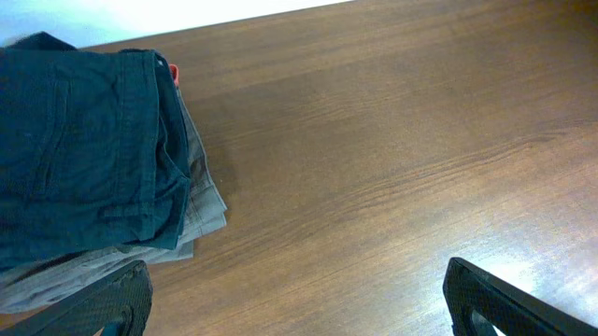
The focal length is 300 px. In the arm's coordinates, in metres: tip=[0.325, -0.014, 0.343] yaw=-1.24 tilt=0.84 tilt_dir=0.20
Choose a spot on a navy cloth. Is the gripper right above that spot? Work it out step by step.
Navy cloth: pixel (94, 167)
Going straight down, the gripper lands at: (262, 283)
Offset right in the picture ≈ -0.180 m
Offset up in the picture ≈ 0.109 m
Picture right, in the arm's axes = (cos(yaw), sin(yaw)) = (cos(-1.24), sin(-1.24)) = (0.325, -0.946)
Picture up, in the arm's axes = (-sin(yaw), cos(yaw)) = (0.946, 0.325)
Move = offset right × picture right + offset up × picture up = -0.180 × (0.325, -0.946) + 0.109 × (0.946, 0.325) = (0.045, 0.206) m
Target = tip + move = (0.325, -0.014) + (0.045, 0.206) = (0.370, 0.192) m
Length of the move = √(0.045² + 0.206²) = 0.211 m
Lined up (within 0.02 m)? 0.211 ≥ 0.02, so no
